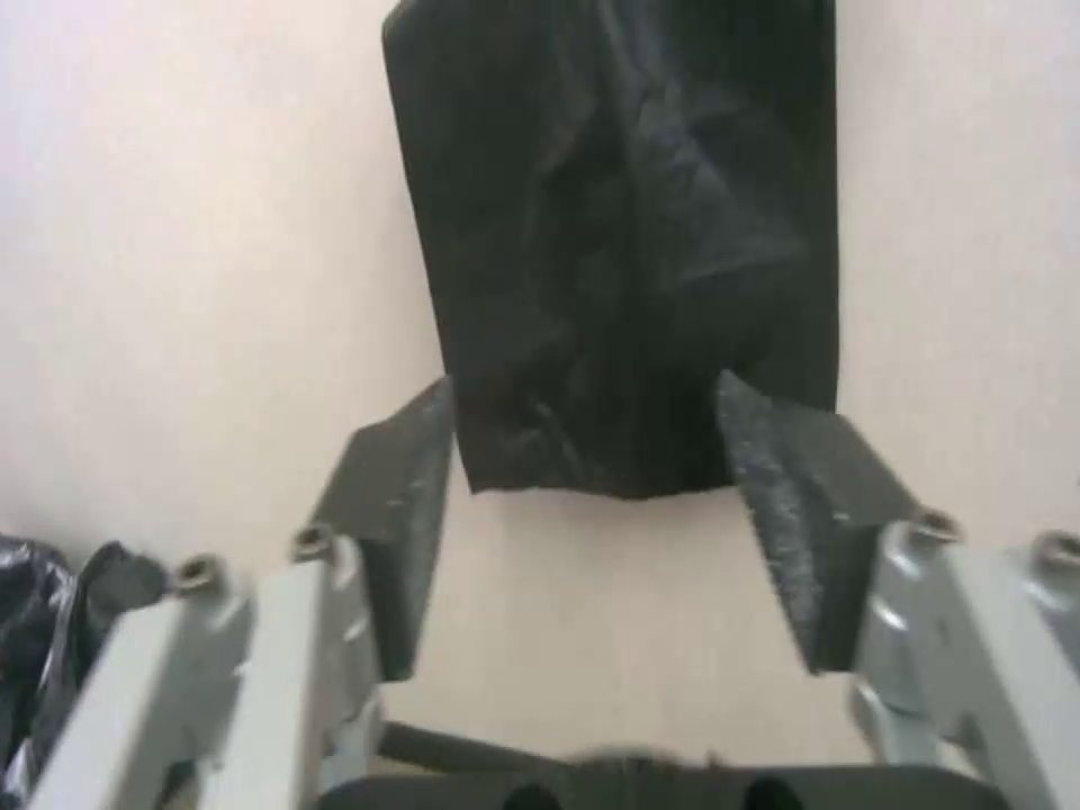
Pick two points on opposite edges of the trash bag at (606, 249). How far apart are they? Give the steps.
Real size ≈ 30.7 cm
Edges: (423, 249), (836, 249)
Size in pixels = 836 - 423 = 413 px
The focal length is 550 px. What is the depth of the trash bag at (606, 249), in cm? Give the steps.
Depth = focal length * real size / size in pixels = 550 * 30.7 / 413 = 40.9 cm
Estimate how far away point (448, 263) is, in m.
0.43
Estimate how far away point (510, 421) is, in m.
0.47
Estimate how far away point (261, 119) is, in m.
0.51
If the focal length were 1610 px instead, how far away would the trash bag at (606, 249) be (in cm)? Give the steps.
Depth = focal length * real size / size in pixels = 1610 * 30.7 / 413 = 119.7 cm
